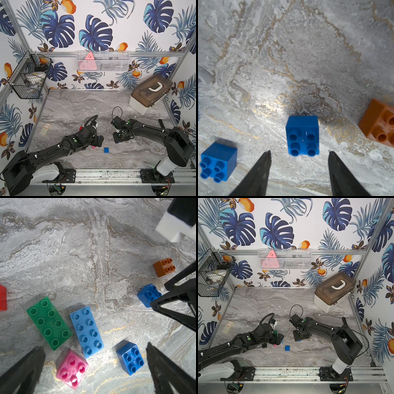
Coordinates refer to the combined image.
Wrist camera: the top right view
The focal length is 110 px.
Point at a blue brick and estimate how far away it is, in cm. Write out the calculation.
Position in the image: (302, 136)
Opposite edges: (286, 136), (318, 136)
Size in pixels = 318 - 286 = 32 px
True size ~ 2.9 cm
Distance = focal length * true size / size in pixels = 110 * 2.9 / 32 = 10.0 cm
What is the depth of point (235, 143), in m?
0.138
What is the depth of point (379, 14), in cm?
9.0
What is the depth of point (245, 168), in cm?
14.9
